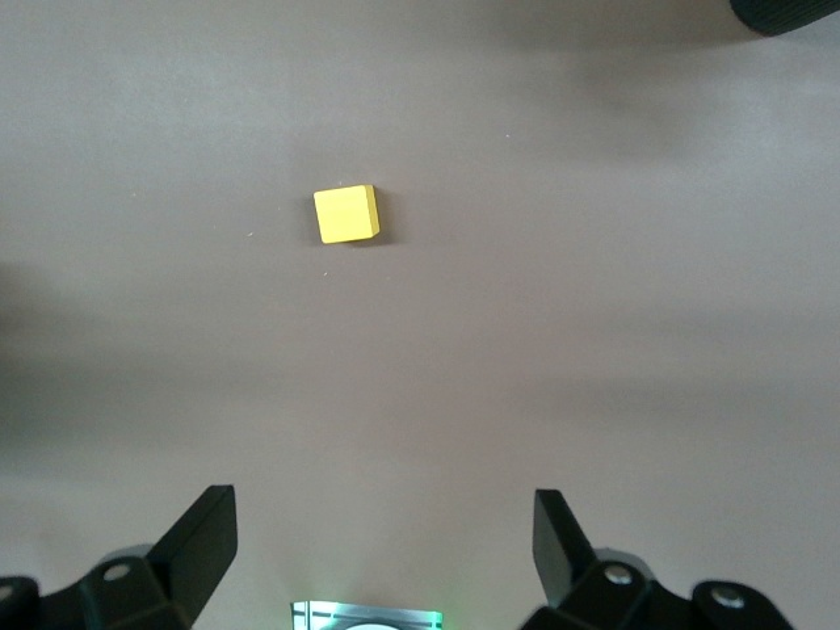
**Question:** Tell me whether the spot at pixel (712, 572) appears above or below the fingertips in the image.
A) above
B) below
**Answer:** B

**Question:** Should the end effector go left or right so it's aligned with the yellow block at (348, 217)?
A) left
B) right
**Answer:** A

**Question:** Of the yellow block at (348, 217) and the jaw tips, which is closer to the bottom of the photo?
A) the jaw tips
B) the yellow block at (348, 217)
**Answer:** A

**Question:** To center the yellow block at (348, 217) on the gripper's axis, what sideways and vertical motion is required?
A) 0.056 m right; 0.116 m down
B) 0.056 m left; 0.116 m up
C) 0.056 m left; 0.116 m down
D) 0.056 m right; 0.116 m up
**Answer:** B

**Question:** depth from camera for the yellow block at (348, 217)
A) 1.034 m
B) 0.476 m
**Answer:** B

